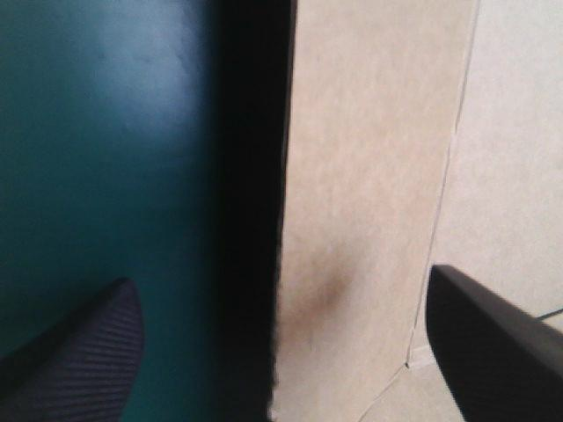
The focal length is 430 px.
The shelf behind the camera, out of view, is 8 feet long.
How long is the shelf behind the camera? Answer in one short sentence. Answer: The shelf is 8 feet long.
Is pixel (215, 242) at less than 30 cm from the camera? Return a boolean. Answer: true
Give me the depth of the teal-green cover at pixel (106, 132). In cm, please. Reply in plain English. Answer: I'd estimate 12.0 cm.
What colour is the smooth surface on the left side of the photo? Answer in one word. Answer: Teal
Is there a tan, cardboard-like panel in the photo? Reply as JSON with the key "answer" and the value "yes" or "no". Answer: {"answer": "yes"}
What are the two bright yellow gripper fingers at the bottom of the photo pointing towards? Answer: The fingers are dark, not yellow.
